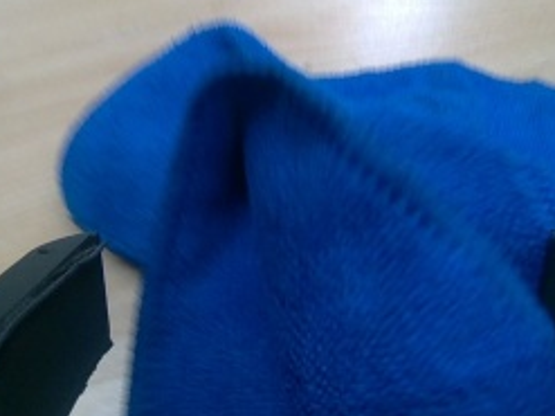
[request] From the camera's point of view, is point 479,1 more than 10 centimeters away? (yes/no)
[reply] yes
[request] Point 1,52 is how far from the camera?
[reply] 23.2 centimeters or so.
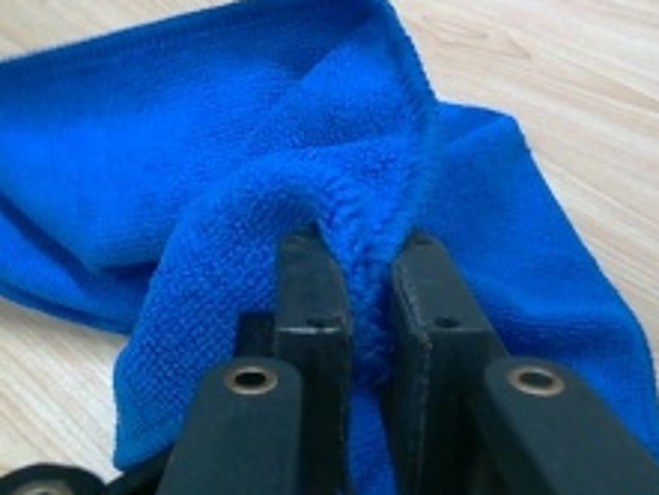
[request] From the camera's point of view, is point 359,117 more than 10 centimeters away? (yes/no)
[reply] yes
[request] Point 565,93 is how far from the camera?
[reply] 29.1 centimeters or so.
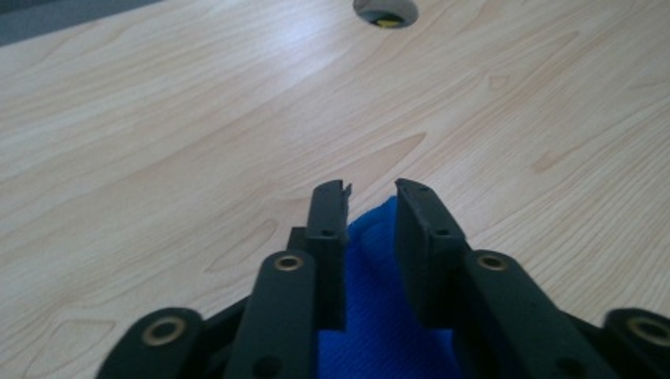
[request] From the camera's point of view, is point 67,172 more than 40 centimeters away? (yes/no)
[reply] no
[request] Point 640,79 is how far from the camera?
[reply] 23.9 centimeters or so.
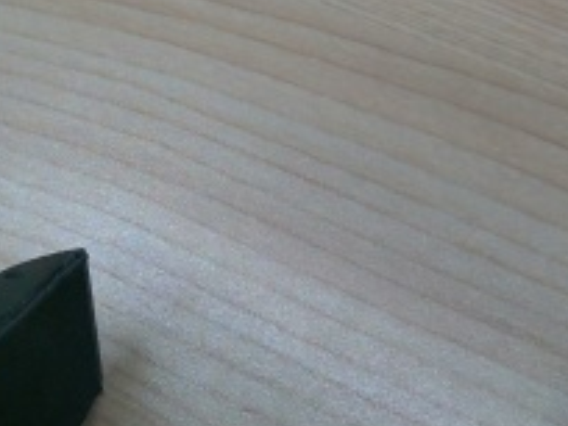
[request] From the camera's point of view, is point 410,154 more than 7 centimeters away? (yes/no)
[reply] yes
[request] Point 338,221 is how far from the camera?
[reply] 11.1 centimeters or so.
